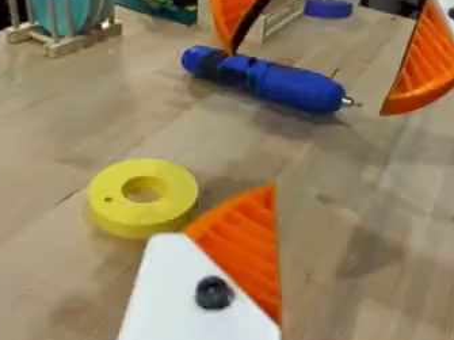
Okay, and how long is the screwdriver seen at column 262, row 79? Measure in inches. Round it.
Best guess, 9 in.

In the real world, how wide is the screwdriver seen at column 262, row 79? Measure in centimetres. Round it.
Looks like 5 cm.

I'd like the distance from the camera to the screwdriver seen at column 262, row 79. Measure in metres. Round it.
About 0.58 m.

